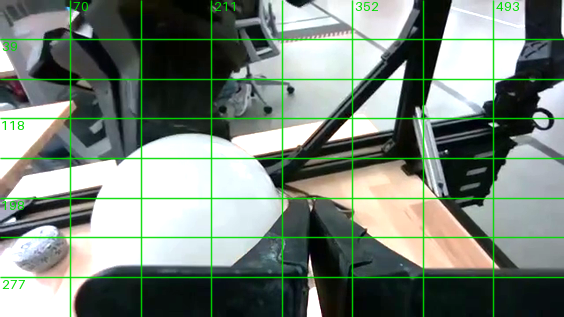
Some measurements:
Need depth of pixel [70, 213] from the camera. Roughly 48.3 centimeters.
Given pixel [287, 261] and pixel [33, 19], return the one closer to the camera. Pixel [287, 261] sits closer.
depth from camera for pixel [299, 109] About 224.8 centimeters from the camera.
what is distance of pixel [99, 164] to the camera Close to 61.2 centimeters.
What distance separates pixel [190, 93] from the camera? Roughly 12.8 centimeters.
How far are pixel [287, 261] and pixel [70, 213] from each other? Around 56.2 centimeters, point to point.
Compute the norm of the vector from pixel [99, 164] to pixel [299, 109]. Roughly 176.5 centimeters.
